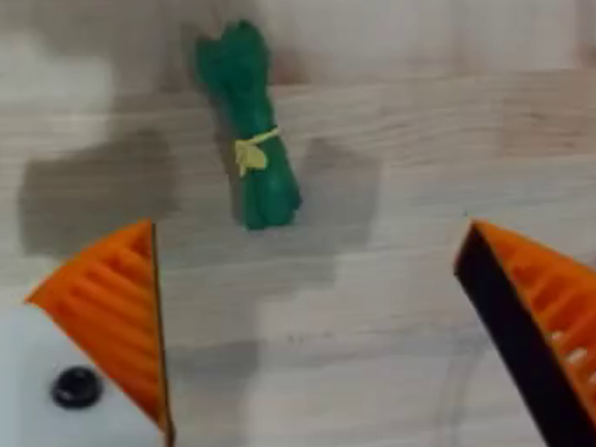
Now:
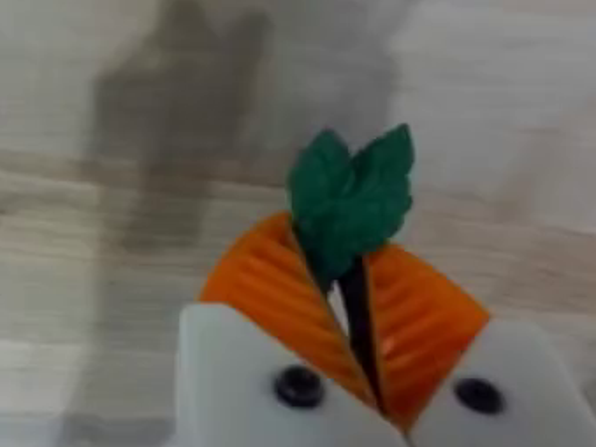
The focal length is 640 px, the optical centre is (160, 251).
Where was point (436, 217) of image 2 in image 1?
[407, 84]
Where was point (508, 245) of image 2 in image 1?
[481, 96]
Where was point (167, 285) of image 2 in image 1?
[205, 194]
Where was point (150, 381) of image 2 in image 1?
[215, 292]
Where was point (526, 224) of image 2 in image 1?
[487, 74]
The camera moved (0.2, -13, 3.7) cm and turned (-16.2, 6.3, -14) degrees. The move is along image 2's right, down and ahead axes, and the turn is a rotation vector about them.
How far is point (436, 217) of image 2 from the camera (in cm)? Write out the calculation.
In image 1: (407, 84)
Lens distortion: small
Corrected for the turn = (407, 84) rotated by (16.2, -6.3, 14) degrees = (409, -52)
Disparity in y = -52 − 217 = -269 px
Pixels from centre = -52 − 251 = -303 px
Depth = (focal length × move down − pixels from centre × move ahead) / disparity = (640 × (-13) − (-303) × 3.7) / (-269) = (-8320 − (-1121.1)) / (-269) = -7198.9 / (-269) = 26.8 cm
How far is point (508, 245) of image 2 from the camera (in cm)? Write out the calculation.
In image 1: (481, 96)
Lens distortion: small
Corrected for the turn = (481, 96) rotated by (16.2, -6.3, 14) degrees = (474, -17)
Disparity in y = -17 − 245 = -262 px
Pixels from centre = -17 − 251 = -268 px
Depth = (focal length × move down − pixels from centre × move ahead) / disparity = (640 × (-13) − (-268) × 3.7) / (-262) = (-8320 − (-991.6)) / (-262) = -7328.4 / (-262) = 28.0 cm
